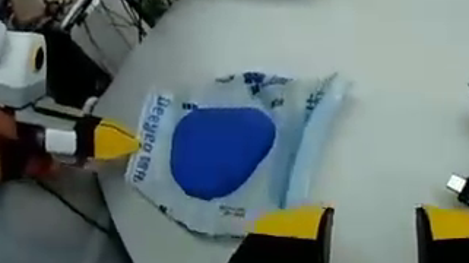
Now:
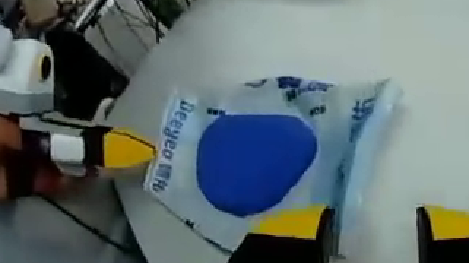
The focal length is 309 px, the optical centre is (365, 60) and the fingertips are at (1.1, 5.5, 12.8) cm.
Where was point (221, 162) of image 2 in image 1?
[192, 152]
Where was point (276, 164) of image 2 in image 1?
[239, 152]
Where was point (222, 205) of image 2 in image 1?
[191, 191]
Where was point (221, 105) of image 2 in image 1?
[194, 100]
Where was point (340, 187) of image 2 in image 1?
[290, 171]
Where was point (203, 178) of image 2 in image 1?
[176, 168]
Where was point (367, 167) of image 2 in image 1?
[315, 153]
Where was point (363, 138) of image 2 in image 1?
[310, 126]
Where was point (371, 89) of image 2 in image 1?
[319, 83]
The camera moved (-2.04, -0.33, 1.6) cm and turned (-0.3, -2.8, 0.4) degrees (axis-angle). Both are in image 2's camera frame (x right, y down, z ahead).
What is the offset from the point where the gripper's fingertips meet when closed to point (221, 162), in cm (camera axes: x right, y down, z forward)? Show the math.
Same point in image 1: (192, 152)
Lens distortion: too large to triangulate
Estimated depth ≈ 19.6 cm
Right of the camera ≈ -10.3 cm
Down from the camera ≈ 7.4 cm
From the fingertips = (right, down, depth) - fingertips = (-10.3, 7.4, 19.6) - (1.1, 5.5, 12.8) = (-11.4, 1.9, 6.8) cm
Between the fingers? no
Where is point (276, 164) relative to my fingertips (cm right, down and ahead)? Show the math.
Same point in image 1: (239, 152)
Lens distortion: too large to triangulate
Estimated depth ≈ 17.9 cm
Right of the camera ≈ -5.5 cm
Down from the camera ≈ 6.5 cm
From the fingertips = (right, down, depth) - fingertips = (-5.5, 6.5, 17.9) - (1.1, 5.5, 12.8) = (-6.6, 1.0, 5.1) cm
Between the fingers? no
